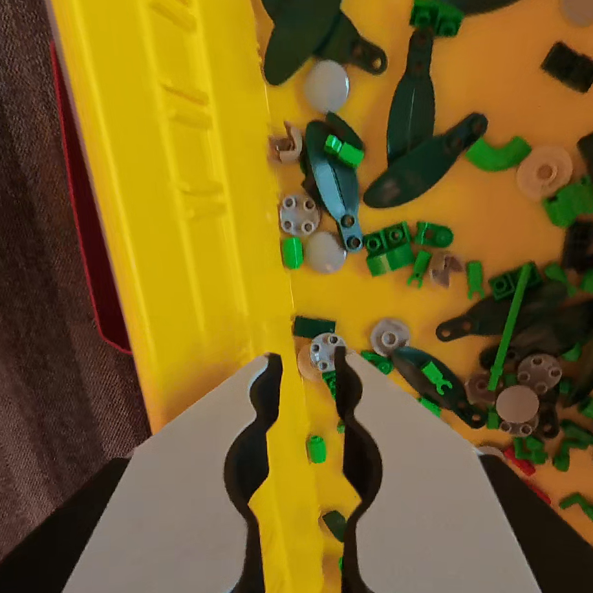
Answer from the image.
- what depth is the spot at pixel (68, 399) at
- 109.5 cm.
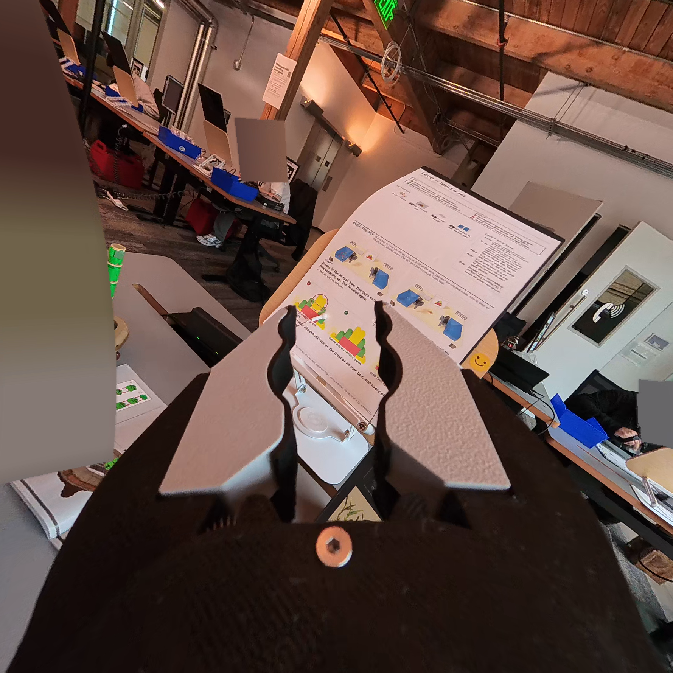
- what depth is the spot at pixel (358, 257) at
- 49.5 cm.
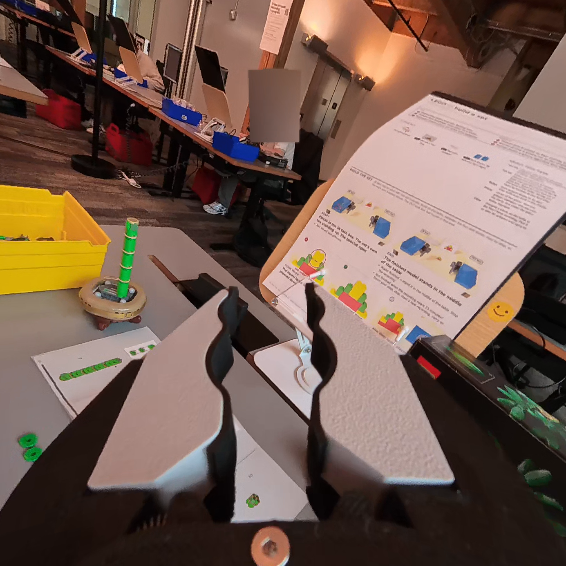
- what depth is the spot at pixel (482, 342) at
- 39.9 cm.
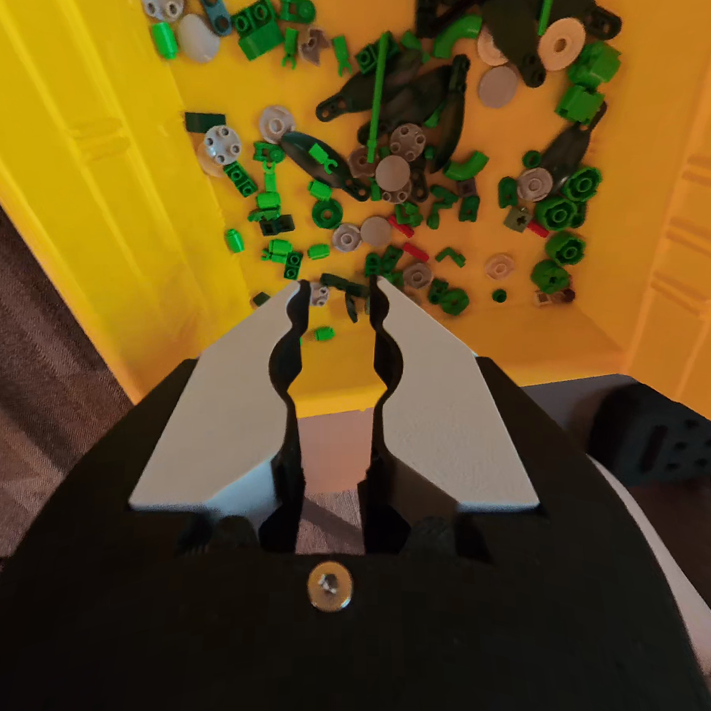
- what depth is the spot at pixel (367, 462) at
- 32.1 cm.
